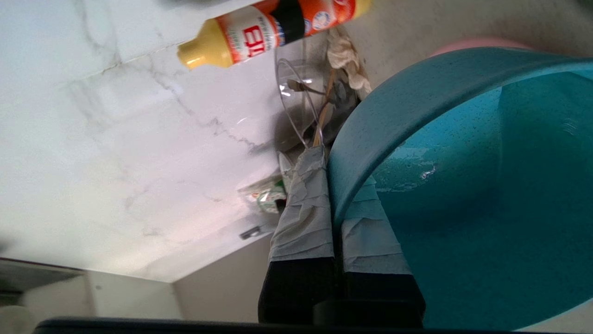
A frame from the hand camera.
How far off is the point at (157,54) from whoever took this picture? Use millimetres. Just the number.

407

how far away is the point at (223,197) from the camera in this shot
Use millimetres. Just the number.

914

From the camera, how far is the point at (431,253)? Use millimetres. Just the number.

181

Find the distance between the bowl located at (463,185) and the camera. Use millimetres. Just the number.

178

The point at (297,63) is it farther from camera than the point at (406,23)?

Yes

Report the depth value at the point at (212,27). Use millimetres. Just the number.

320

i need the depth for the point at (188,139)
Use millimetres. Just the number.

597

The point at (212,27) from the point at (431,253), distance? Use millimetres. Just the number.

300

